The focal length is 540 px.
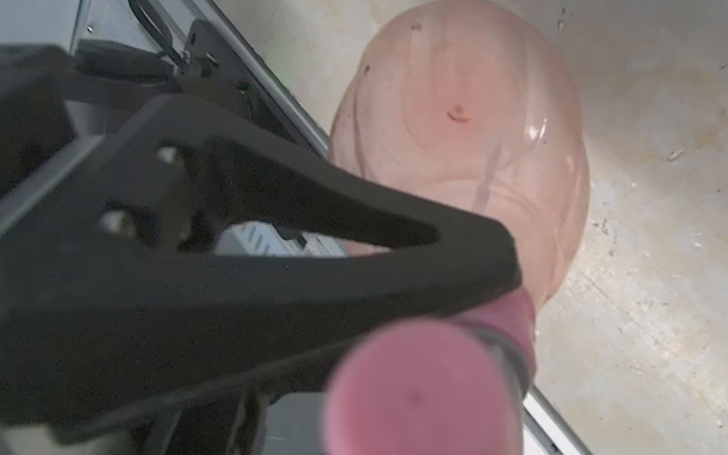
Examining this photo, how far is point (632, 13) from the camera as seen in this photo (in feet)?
0.777

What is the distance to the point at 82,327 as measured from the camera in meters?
0.078

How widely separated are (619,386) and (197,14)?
1.410ft

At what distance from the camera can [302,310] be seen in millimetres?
85

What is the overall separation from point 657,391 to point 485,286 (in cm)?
21.1

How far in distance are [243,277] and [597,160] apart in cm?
22.6

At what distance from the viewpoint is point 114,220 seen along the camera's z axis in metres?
0.088

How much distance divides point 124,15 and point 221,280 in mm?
553

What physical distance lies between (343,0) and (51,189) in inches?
12.59

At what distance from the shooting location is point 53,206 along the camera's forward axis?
8.6 centimetres

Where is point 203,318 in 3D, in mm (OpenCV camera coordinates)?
(-21, 11, 81)

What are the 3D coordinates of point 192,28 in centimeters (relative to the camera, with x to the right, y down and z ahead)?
(-13.4, -15.4, 48.3)

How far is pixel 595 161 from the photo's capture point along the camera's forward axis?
261 millimetres

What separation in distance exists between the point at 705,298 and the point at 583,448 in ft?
0.357

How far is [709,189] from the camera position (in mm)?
221

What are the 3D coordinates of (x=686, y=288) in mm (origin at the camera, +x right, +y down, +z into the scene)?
(156, 28, 235)

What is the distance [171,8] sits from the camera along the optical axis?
0.514m

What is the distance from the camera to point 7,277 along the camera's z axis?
0.077m
